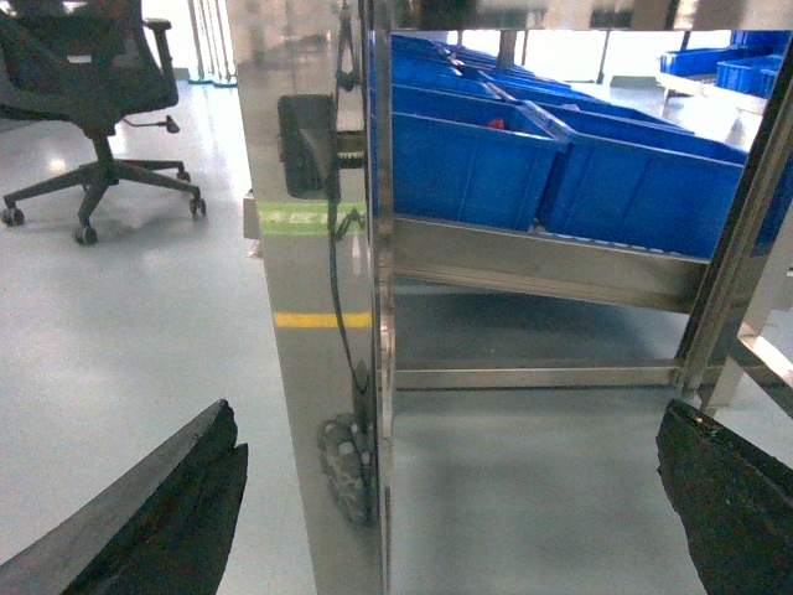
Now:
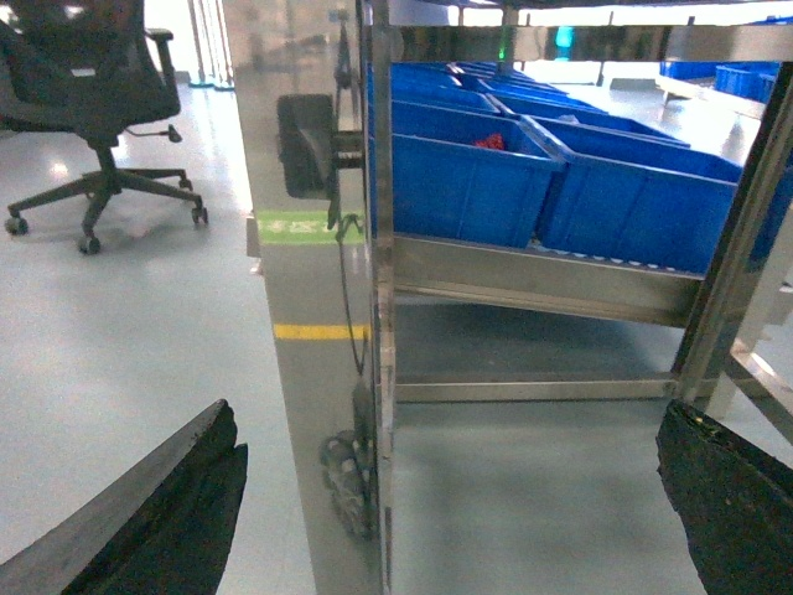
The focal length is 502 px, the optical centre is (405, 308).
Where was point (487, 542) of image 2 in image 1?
[489, 528]
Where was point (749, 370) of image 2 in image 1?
[756, 354]
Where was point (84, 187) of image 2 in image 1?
[81, 178]
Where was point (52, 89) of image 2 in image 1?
[48, 77]
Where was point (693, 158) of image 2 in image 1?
[697, 143]
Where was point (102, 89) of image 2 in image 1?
[98, 77]
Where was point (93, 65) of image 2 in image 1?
[89, 52]
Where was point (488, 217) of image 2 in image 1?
[490, 200]
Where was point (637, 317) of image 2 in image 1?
[641, 303]
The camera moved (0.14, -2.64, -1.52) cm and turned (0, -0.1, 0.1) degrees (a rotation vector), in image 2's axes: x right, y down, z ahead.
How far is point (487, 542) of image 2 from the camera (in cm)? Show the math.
Match in image 1: (489, 528)
Lens distortion: small
With the camera's turn undone = (489, 528) rotated by (0, 0.1, -0.1) degrees = (490, 528)
Parallax in y = 528 - 542 = -14 px
Pixels from centre = 528 - 308 = 220 px
Depth = (focal length × move down - pixels from centre × move ahead) / parallax = (502 × (-2.64) - 220 × (-1.52)) / (-14) = (-1325.28 - (-334.4)) / (-14) = -990.88 / (-14) = 70.8 cm
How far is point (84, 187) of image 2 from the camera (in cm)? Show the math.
Match in image 1: (81, 178)
Lens distortion: small
With the camera's turn undone = (81, 178) rotated by (0, 0.1, -0.1) degrees = (82, 179)
Parallax in y = 179 - 187 = -8 px, too small to triangulate
Estimated depth ≈ 173.7 cm
